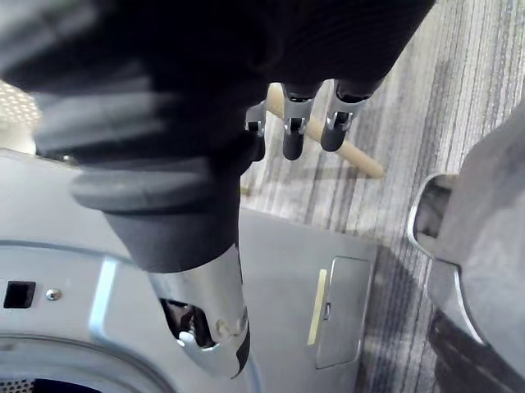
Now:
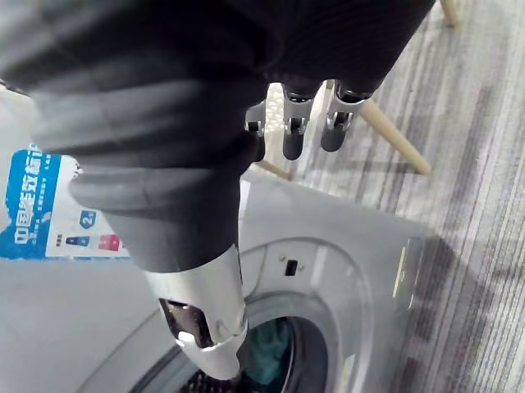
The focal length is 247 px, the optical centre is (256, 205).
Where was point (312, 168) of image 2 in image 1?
[268, 181]
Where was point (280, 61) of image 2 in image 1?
on the gripper
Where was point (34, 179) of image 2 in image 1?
out of view
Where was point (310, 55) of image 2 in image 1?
on the gripper
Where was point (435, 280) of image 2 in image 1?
[394, 319]
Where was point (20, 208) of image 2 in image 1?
out of view
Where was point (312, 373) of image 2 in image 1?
out of view
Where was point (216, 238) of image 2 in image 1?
on the gripper
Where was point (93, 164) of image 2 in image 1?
on the gripper
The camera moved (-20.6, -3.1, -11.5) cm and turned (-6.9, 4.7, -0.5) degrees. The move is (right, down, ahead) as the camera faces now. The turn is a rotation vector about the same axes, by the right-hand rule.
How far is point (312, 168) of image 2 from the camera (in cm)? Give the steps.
Same point in image 1: (268, 181)
Lens distortion: small
Without the rotation = (268, 181) rotated by (6.9, -4.7, 0.5) degrees = (248, 150)
Disparity in x = 248 - 312 = -64 px
Pixels from centre = 248 - 256 = -8 px
Depth = (focal length · move right - pixels from centre · move ahead) / disparity = (247 · (-20.6) - (-8) · (-11.5)) / (-64) = (-5088.2 - 92) / (-64) = -5180.2 / (-64) = 80.9 cm
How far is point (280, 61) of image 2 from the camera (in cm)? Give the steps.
Same point in image 1: it moves with the camera, so can't triangulate
Depth ≈ 6.3 cm
